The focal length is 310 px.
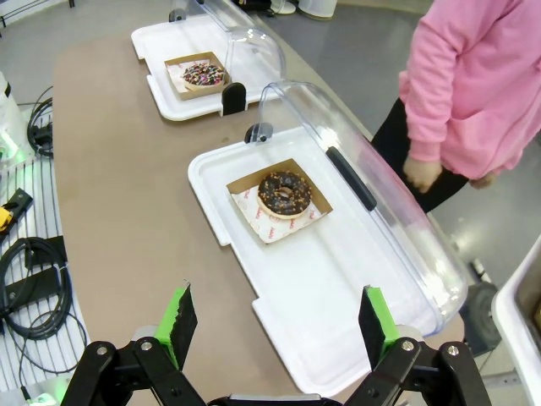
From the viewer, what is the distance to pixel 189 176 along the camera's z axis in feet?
1.703

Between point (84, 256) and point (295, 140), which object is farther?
point (295, 140)

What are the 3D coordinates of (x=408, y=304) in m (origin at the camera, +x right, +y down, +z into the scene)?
(0.245, 0.170, 0.489)

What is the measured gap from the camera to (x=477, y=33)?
0.379m

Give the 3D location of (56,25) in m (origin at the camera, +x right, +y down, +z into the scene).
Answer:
(-2.182, -1.863, 2.133)

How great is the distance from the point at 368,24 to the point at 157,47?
3.362 meters

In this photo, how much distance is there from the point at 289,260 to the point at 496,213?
2.299m

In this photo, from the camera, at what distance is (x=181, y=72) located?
679 mm

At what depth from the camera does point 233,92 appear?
0.601 m

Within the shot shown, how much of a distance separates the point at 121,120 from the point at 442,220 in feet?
6.352

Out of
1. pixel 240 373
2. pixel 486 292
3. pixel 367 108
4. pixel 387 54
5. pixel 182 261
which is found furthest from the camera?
pixel 387 54

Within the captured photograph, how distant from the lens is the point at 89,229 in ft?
1.526

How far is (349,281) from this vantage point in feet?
1.613

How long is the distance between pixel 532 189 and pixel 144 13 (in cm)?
417.9

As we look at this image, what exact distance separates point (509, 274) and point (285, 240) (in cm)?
212.2

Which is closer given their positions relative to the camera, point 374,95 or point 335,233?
point 335,233

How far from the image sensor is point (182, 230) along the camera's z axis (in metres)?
0.495

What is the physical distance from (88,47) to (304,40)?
2.336m

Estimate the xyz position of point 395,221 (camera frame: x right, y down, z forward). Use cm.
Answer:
(14.5, 1.4, 33.9)

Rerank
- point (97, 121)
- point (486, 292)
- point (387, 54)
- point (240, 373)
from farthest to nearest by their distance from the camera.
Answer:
point (387, 54), point (486, 292), point (97, 121), point (240, 373)

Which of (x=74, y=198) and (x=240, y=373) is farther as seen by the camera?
(x=74, y=198)

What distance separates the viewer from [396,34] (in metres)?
3.157

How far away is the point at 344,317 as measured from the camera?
1.501 ft
